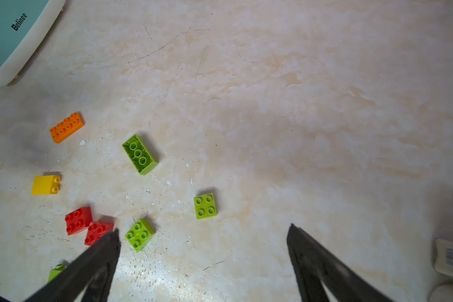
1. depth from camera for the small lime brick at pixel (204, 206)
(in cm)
approx. 27.3 cm
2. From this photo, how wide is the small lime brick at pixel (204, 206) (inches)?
approx. 1.3 in
